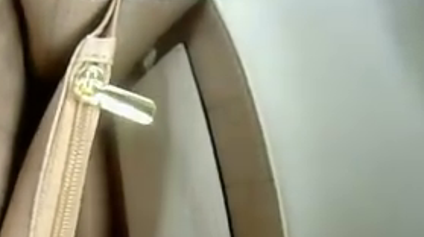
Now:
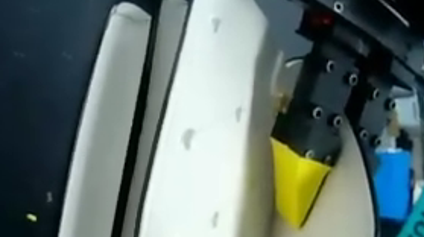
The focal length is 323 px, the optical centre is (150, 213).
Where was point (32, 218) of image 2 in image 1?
out of view
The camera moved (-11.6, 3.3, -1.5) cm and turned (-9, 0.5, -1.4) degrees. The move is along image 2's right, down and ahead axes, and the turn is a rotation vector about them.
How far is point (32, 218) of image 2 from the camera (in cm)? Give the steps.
In image 1: out of view, so can't triangulate
Depth by eye ≈ 11.4 cm
